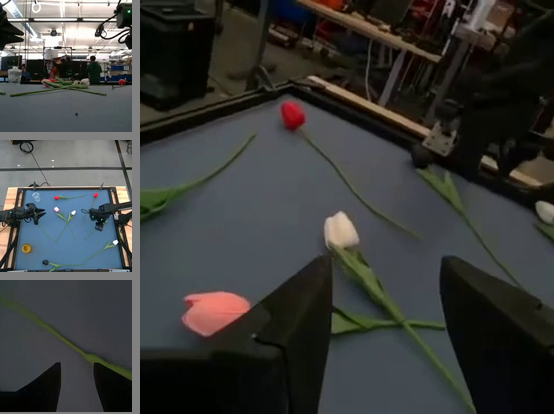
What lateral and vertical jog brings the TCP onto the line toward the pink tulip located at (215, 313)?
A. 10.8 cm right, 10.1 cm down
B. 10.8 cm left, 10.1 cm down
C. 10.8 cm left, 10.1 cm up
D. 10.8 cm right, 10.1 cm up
B
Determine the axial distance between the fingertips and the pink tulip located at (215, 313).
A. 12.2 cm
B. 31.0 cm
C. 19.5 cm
A
